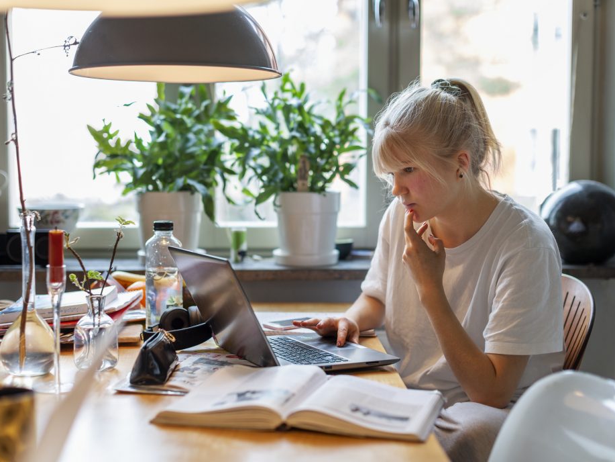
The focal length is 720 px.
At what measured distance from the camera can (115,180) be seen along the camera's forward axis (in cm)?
268

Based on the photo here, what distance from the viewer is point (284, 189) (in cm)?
246

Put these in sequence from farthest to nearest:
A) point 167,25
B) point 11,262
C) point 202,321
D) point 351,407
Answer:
point 11,262
point 202,321
point 167,25
point 351,407

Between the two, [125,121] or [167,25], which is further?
[125,121]

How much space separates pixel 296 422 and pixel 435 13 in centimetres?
205

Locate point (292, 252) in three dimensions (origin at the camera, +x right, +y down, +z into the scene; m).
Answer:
(-0.05, 0.07, 2.45)

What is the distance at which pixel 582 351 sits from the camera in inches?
62.1

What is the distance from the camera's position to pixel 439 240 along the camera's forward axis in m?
1.57

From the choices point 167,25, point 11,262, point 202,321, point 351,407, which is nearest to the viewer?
point 351,407

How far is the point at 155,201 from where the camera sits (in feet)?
7.80

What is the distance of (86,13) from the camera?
2414 mm

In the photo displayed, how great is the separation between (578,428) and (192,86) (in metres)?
2.01

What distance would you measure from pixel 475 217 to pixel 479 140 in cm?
17

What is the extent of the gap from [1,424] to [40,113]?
6.87 ft

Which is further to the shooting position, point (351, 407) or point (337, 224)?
point (337, 224)

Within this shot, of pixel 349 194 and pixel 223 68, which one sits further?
pixel 349 194

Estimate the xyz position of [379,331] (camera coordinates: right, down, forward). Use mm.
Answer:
(254, 355, 2567)

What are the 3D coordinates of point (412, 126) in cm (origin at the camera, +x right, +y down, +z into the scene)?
(23, -22, 156)

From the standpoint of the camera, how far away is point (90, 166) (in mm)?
2700

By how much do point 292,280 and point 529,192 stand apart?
974mm

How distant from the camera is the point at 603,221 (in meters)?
2.35

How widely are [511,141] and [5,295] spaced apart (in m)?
1.90

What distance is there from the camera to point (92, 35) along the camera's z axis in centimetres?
133
